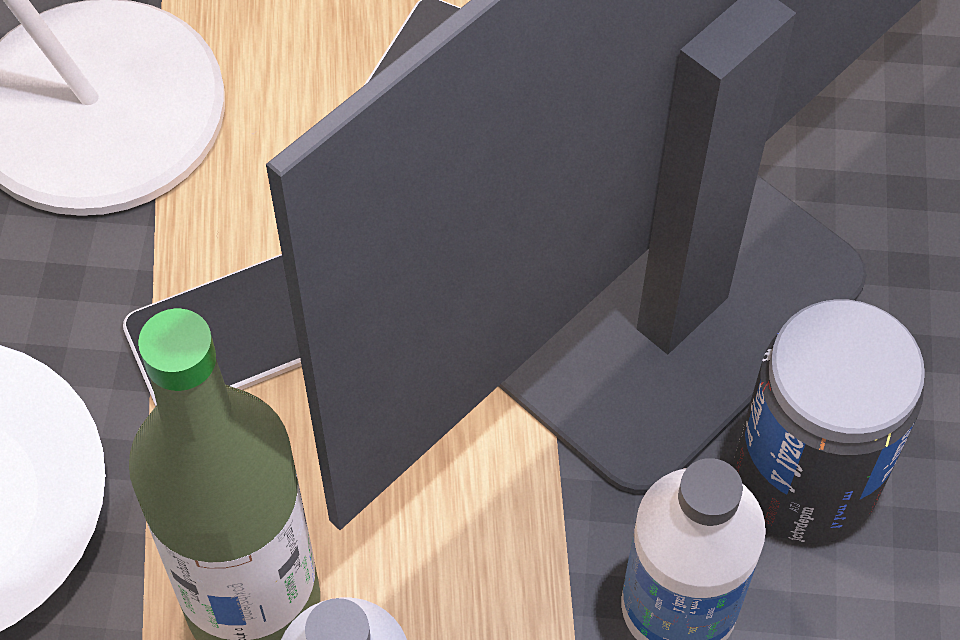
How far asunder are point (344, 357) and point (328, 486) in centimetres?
11.6

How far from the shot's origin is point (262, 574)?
2.942 ft

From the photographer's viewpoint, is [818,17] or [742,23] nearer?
[742,23]

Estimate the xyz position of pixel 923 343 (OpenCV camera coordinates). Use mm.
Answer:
(267, 14, 1099)

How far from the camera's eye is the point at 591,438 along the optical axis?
1055mm

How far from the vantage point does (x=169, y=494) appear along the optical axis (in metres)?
0.83

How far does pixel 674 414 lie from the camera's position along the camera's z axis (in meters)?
1.06

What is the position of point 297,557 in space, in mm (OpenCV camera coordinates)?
(-92, 120, 921)

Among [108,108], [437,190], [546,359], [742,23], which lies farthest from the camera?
[108,108]

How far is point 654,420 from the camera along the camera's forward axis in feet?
3.48

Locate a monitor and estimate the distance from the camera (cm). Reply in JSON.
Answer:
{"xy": [545, 214], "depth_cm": 86.5}

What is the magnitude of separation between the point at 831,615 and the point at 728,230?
0.727 feet

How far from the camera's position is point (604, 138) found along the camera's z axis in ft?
2.82

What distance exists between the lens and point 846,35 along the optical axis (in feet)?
3.40

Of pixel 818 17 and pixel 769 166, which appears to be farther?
pixel 769 166

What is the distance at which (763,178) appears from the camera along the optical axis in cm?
115.7

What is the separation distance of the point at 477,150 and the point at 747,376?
1.205 ft

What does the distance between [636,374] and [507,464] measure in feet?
0.31
